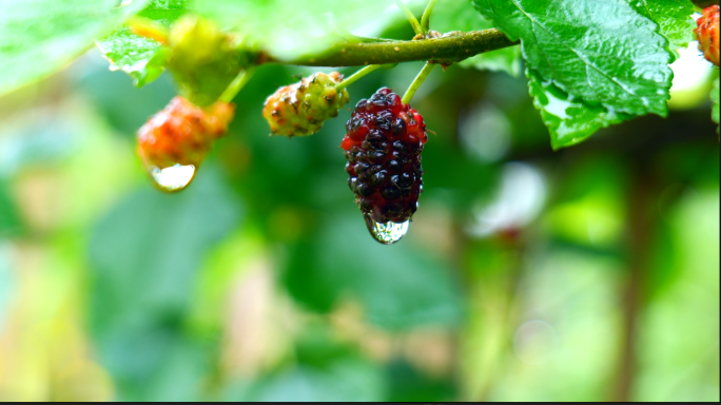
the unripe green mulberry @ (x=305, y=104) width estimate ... 9 millimetres.
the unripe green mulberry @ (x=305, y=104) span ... 14 millimetres.
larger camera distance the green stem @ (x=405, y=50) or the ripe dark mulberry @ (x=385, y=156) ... The ripe dark mulberry.
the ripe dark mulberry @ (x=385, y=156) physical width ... 13 millimetres.
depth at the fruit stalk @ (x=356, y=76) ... 126 millimetres.
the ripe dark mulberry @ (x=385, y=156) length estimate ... 23 millimetres.
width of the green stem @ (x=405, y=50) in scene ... 3 millimetres.
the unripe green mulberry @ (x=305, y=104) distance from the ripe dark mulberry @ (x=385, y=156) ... 17 millimetres.
